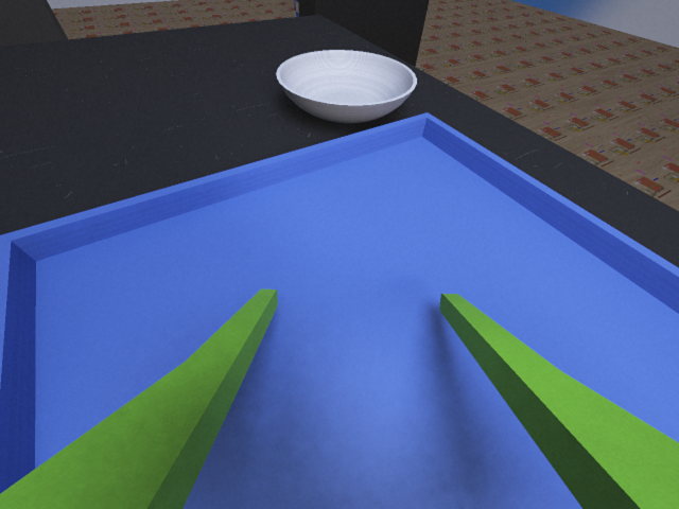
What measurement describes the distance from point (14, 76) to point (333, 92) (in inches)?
12.84

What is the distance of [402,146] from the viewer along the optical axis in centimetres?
24.6

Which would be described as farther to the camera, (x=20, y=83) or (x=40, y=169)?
(x=20, y=83)

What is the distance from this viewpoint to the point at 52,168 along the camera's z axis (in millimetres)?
215

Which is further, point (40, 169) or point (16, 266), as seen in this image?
point (40, 169)

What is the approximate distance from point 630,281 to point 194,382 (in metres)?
0.218

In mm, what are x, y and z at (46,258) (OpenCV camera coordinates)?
(-157, 2, 161)

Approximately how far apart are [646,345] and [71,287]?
280 millimetres

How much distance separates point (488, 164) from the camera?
0.701 ft

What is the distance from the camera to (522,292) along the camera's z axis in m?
0.159

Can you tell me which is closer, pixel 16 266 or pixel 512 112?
pixel 16 266

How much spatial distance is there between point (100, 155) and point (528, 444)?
12.32 inches

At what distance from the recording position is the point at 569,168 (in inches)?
9.49

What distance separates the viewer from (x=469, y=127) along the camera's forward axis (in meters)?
0.277

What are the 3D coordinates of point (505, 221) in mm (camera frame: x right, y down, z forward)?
(107, -22, 194)

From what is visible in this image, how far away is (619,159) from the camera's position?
5.155 feet

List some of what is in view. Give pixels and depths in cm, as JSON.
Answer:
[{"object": "bowl", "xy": [346, 84], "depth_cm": 31.1}, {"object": "tray", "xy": [342, 321], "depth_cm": 14.4}]

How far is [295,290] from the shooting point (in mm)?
154
